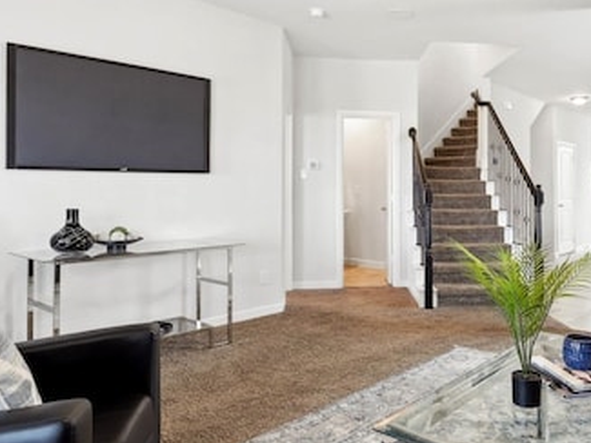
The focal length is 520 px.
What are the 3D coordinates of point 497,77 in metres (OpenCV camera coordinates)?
(2.82, -2.03, 6.75)

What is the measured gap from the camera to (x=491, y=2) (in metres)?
3.90

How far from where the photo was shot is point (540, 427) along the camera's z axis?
5.16 feet

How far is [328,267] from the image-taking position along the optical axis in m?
6.10

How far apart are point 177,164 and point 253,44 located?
1327mm

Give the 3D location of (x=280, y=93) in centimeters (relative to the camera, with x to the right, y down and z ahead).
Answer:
(-11, -122, 498)

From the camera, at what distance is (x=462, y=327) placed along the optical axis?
4.25 meters

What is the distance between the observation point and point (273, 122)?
195 inches

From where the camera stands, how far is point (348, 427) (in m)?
2.60

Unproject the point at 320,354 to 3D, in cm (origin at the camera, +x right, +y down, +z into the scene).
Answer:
(21, 92, 375)

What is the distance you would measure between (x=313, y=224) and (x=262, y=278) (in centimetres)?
132

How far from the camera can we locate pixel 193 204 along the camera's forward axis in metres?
4.51

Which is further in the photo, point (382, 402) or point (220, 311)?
point (220, 311)

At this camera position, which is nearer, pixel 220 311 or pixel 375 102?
pixel 220 311

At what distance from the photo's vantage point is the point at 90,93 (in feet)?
12.8

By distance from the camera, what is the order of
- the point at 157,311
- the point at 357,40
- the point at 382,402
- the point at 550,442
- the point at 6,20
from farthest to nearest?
the point at 357,40, the point at 157,311, the point at 6,20, the point at 382,402, the point at 550,442

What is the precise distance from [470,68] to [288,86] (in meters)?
2.92

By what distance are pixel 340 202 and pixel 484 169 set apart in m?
2.16

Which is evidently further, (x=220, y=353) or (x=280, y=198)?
(x=280, y=198)

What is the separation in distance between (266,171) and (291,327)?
4.70 ft

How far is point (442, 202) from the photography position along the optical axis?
6.30 metres

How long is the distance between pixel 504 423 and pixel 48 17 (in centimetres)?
368

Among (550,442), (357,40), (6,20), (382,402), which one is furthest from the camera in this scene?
(357,40)
